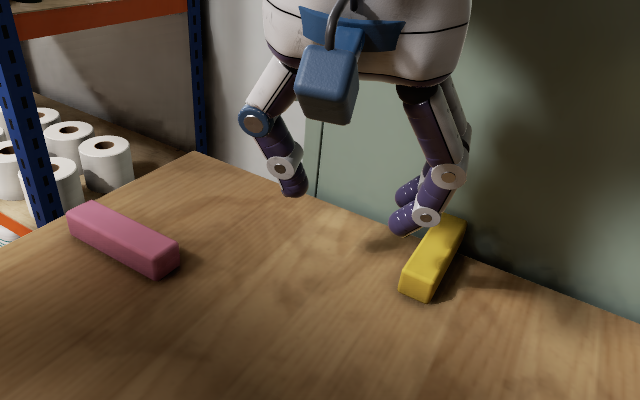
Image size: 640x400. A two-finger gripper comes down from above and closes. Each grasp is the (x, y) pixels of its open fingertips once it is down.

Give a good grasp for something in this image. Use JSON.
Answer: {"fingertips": [[98, 282], [145, 217]]}

